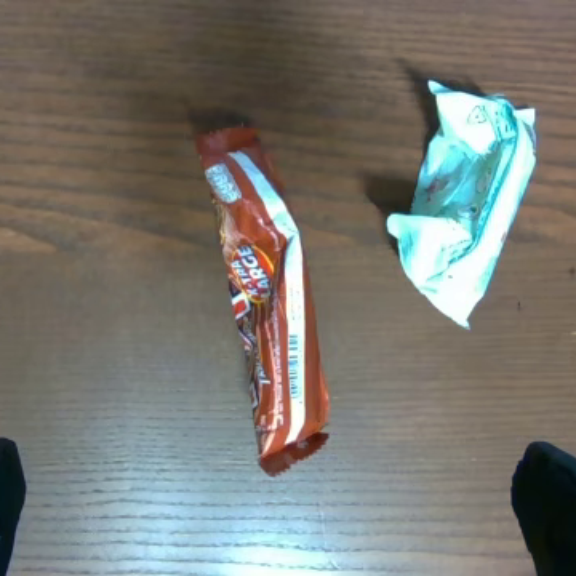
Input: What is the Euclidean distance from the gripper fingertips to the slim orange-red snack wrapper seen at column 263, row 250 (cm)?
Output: Roughly 17.1 cm
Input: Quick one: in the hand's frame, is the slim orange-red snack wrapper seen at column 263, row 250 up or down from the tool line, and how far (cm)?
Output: Down 2.4 cm
